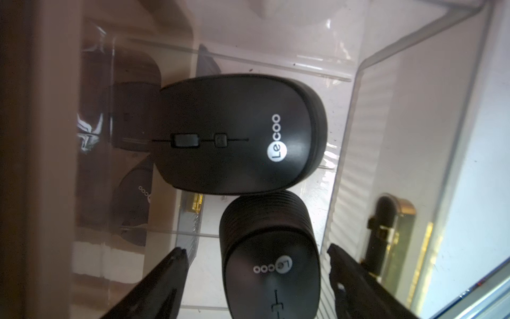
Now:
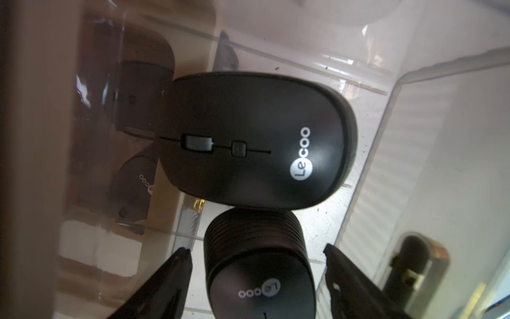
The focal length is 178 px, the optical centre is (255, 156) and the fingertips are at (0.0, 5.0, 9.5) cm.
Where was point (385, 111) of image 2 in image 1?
[352, 96]
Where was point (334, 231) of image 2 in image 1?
[324, 212]
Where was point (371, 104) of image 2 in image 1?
[338, 91]
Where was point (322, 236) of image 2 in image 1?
[315, 219]
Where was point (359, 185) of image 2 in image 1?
[340, 166]
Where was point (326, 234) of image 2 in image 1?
[318, 217]
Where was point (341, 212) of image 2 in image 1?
[328, 194]
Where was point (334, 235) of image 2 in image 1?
[324, 216]
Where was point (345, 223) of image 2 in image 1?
[333, 204]
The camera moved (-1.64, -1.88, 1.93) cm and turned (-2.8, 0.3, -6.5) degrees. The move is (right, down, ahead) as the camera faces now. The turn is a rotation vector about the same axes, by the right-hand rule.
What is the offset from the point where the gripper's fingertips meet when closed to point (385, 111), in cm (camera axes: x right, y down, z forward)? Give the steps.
Same point in image 1: (352, 96)
Lens distortion: small
Corrected for the turn = (352, 96) rotated by (2.8, -0.3, 6.5) degrees = (359, 98)
Shift in x = 359 - 385 = -26 px
Pixels from centre = 359 - 255 = 104 px
Depth = (focal length * move right - pixels from centre * move ahead) / shift = (178 * (-1.64) - 104 * 1.93) / (-26) = (-291.92 - 200.72) / (-26) = -492.64 / (-26) = 18.9 cm
Right of the camera ≈ 13.8 cm
Down from the camera ≈ -4.5 cm
Offset = (right, down, depth) - fingertips = (13.8, -4.5, 18.9) - (0.0, 5.0, 9.5) = (13.8, -9.5, 9.4) cm
If I closed now, would that point be between the fingertips? no
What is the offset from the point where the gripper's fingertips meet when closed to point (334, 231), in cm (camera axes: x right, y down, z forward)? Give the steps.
Same point in image 1: (324, 212)
Lens distortion: small
Corrected for the turn = (324, 212) rotated by (2.8, -0.3, 6.5) degrees = (316, 210)
Shift in y = 210 - 231 = -21 px
Pixels from centre = 210 - 156 = 54 px
Depth = (focal length * move down - pixels from centre * move ahead) / shift = (178 * (-1.88) - 54 * 1.93) / (-21) = (-334.64 - 104.22) / (-21) = -438.86 / (-21) = 20.9 cm
Right of the camera ≈ 9.2 cm
Down from the camera ≈ 8.2 cm
Offset = (right, down, depth) - fingertips = (9.2, 8.2, 20.9) - (0.0, 5.0, 9.5) = (9.2, 3.2, 11.4) cm
If I closed now, would that point be between the fingertips? no
